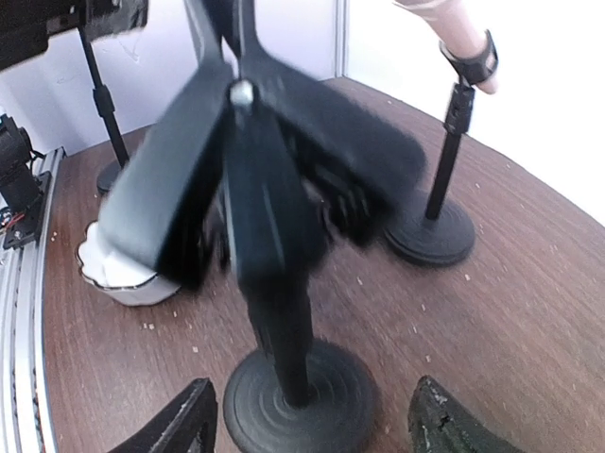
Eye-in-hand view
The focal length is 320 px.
Is the cream microphone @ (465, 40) lost if only the left half of the frame is kept? yes
Which side edge of the image is the cream microphone not close to, right or left? left
